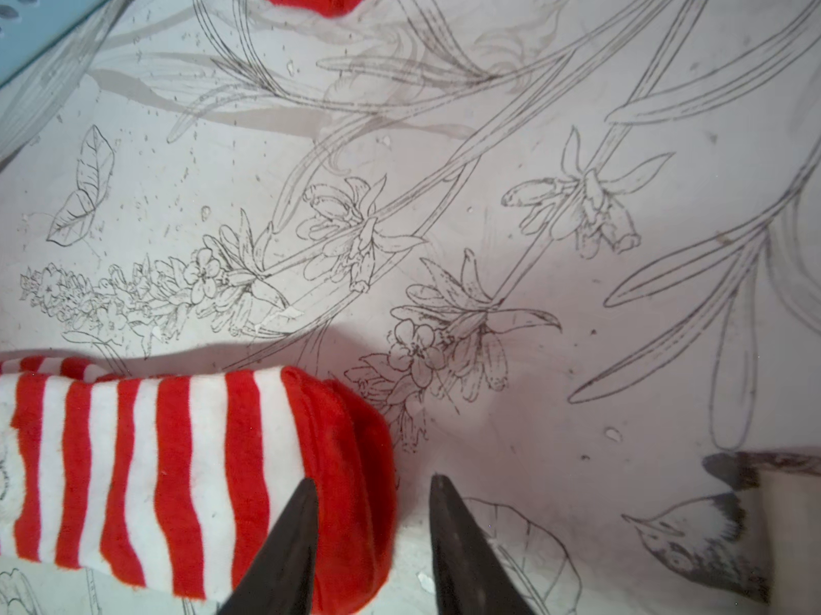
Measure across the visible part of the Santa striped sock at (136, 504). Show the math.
Actual size ≈ 7.9 cm
Endpoints: (127, 582), (152, 378)
Size in the image = √((152 − 127)² + (582 − 378)²) = 206 px
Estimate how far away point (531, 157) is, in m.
0.11
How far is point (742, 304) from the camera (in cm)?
9.4
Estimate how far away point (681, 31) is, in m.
0.10
